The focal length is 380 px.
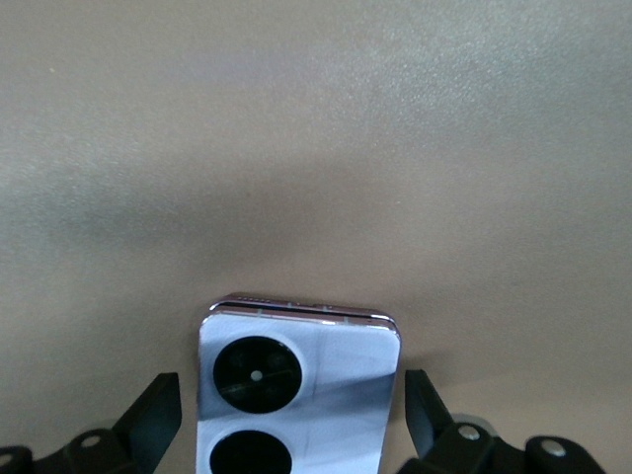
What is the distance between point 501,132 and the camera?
13.7 cm

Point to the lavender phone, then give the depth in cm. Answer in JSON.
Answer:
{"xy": [300, 390], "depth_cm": 14.1}

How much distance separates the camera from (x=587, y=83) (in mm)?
134

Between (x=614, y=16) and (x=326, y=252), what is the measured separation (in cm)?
12.8

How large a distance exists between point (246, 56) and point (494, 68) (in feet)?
0.283

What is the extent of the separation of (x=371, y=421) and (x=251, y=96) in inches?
5.04

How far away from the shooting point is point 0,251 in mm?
144

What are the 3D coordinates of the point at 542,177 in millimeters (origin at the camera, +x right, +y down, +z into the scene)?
(84, -23, 141)

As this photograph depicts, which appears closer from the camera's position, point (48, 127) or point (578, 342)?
point (48, 127)

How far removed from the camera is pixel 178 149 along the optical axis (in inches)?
5.39

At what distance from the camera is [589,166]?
5.54 inches

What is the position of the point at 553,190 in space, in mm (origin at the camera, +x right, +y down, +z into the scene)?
(88, -18, 142)

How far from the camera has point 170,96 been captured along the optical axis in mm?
133

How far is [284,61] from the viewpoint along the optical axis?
131 mm

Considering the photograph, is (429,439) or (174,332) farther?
(174,332)

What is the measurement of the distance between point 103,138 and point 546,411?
0.690ft

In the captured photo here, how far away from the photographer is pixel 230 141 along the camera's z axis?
0.448 ft
